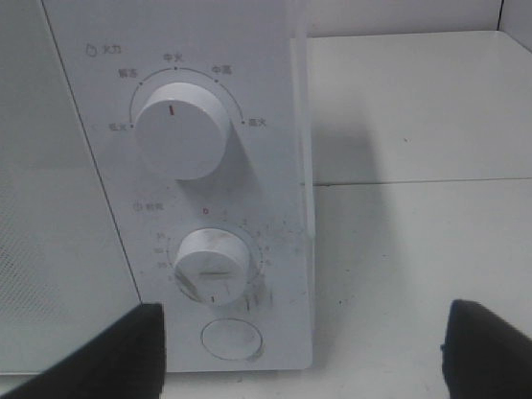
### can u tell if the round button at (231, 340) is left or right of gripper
Left.

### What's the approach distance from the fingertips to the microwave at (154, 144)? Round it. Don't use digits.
Nine centimetres.

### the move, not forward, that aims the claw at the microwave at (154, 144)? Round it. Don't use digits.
Left six centimetres and up three centimetres.

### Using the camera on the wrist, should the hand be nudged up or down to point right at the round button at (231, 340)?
Down.

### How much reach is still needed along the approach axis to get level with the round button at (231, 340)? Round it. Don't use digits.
Fourteen centimetres.

